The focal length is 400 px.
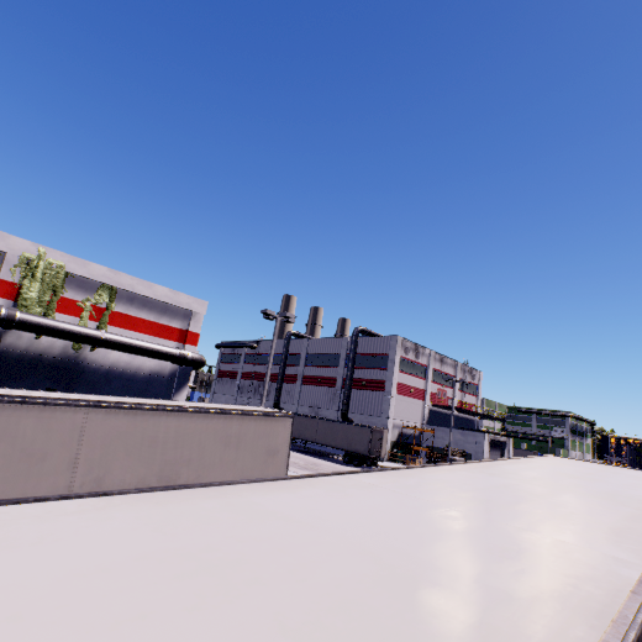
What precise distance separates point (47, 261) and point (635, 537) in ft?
87.9

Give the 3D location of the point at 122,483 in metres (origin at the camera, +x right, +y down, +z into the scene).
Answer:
(-5.77, 4.77, 11.34)

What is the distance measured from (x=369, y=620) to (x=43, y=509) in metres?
1.98

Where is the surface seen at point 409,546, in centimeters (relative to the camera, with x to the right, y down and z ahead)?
(53, 136, 235)

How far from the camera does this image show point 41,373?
2202 centimetres

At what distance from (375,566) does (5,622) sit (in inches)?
60.6

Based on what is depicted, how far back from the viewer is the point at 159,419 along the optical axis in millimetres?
12214

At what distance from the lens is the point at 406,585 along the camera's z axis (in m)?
1.83

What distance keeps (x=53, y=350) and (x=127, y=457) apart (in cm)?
1484

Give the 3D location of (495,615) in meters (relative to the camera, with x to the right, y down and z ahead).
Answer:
(0.74, 1.25, 1.65)

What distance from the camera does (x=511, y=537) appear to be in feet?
9.00

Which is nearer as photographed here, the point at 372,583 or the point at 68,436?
the point at 372,583

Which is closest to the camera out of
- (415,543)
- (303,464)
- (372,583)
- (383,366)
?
(372,583)

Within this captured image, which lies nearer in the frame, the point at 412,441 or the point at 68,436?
the point at 68,436

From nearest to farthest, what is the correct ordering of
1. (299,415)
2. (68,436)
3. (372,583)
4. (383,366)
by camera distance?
(372,583), (68,436), (299,415), (383,366)

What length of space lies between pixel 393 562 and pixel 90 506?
72.8 inches

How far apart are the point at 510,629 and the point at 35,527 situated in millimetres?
2288

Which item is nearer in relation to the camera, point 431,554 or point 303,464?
point 431,554

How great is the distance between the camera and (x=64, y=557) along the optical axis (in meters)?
1.73

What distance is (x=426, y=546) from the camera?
7.81ft

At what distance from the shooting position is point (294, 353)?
6135 centimetres

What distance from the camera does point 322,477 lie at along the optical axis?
4073 millimetres

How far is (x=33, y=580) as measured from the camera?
1.51 meters
